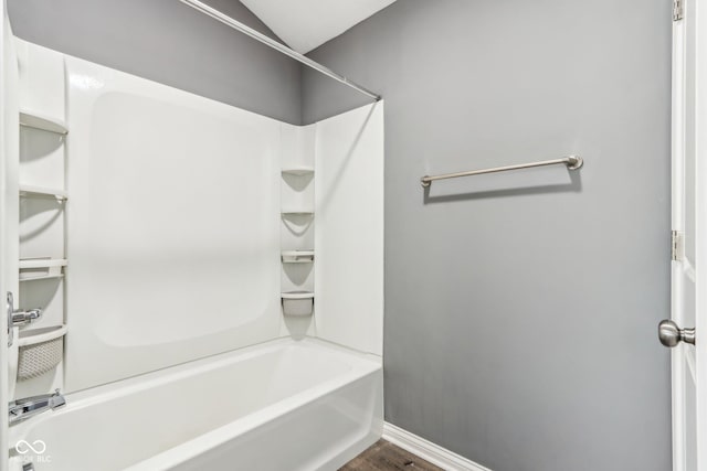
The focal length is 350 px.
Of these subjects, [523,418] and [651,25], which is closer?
[651,25]

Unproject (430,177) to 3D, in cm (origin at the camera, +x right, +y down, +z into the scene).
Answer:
(40, -30, 180)

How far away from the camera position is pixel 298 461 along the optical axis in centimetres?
153

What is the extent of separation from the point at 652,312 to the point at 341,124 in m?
1.83

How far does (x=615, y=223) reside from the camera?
4.29 feet

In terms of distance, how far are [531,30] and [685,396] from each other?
1441mm

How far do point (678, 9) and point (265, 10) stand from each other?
2.13m

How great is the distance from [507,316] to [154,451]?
1.76m

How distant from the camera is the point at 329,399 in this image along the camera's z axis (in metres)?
1.68

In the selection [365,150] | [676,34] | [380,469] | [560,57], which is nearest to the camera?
[676,34]

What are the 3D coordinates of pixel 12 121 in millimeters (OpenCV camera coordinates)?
(-1199, -400, 1227)

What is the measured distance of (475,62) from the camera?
5.51ft

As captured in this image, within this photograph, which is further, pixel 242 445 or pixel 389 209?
pixel 389 209

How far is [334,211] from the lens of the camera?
2.31 metres

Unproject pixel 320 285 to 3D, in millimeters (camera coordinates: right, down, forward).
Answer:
(-223, 341, 2391)

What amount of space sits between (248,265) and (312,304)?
52 centimetres

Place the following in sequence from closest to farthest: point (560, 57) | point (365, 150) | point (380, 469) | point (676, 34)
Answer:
point (676, 34), point (560, 57), point (380, 469), point (365, 150)

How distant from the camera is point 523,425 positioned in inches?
59.9

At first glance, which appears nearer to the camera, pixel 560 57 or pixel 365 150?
pixel 560 57

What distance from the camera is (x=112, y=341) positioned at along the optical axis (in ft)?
5.45

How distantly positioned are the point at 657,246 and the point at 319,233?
1.75 metres

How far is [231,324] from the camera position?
83.1 inches

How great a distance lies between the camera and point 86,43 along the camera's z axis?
5.35ft
